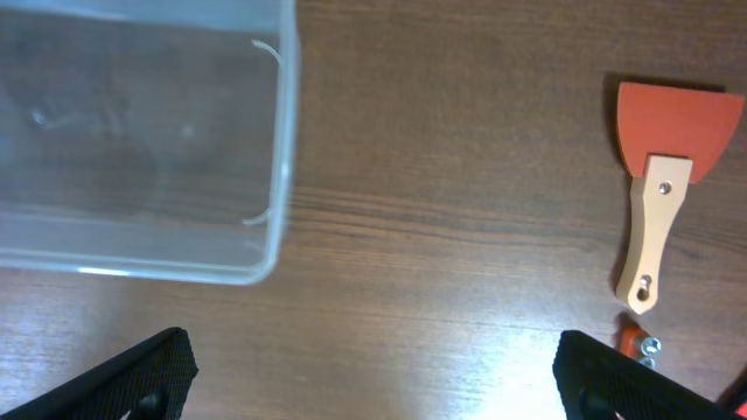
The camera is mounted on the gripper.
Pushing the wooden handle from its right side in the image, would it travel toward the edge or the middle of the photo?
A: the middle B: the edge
A
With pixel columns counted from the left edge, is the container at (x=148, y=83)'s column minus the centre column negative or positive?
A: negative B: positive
A
